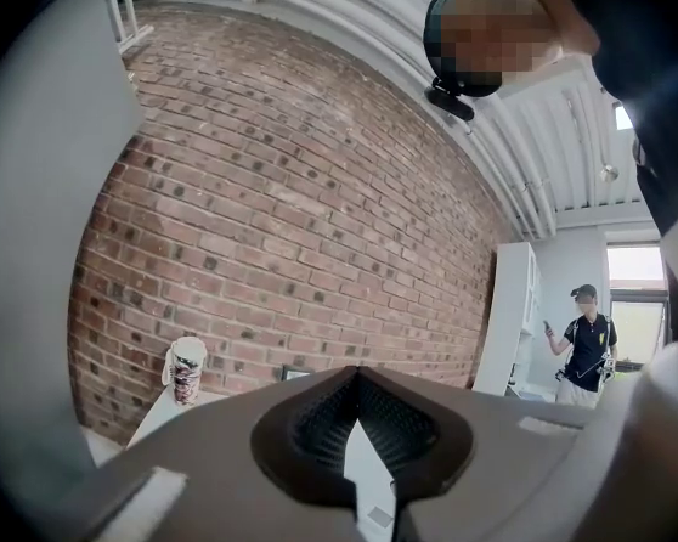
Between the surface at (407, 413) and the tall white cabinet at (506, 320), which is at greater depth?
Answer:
tall white cabinet at (506, 320)
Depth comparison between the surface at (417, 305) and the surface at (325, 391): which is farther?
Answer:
surface at (417, 305)
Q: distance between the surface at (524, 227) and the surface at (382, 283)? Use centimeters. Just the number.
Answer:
233.0
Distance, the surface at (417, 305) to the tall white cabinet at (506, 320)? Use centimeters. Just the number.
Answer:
81.1
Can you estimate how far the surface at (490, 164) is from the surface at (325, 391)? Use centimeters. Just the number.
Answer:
179.3
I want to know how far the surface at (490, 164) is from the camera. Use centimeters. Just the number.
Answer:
107.4
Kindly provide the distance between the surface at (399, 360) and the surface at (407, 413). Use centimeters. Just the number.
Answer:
82.0
